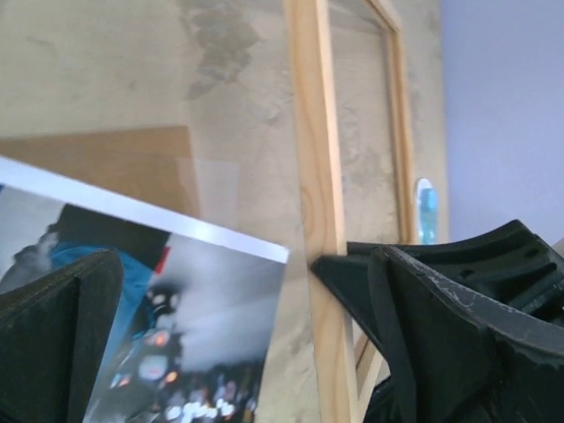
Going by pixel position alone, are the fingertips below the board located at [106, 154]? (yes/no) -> Yes.
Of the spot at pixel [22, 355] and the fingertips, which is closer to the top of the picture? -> The fingertips are closer to the top edge than the spot at pixel [22, 355].
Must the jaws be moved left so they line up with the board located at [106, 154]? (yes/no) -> yes
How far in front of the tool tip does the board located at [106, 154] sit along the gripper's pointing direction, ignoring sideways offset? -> Estimated 6 inches.
